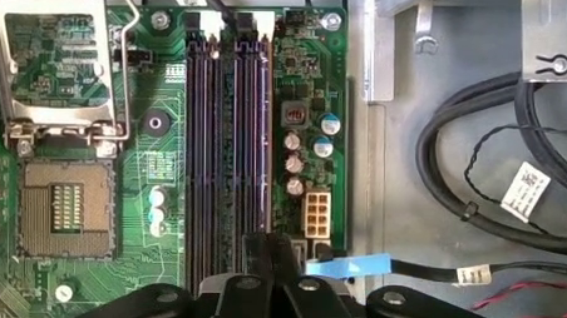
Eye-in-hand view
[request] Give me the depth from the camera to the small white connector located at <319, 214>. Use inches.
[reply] 7.9 in
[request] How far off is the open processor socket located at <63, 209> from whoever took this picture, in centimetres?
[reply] 21.1 cm
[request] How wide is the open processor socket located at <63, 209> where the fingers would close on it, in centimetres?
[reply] 4.0 cm
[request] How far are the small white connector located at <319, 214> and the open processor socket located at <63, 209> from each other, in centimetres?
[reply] 10.8 cm
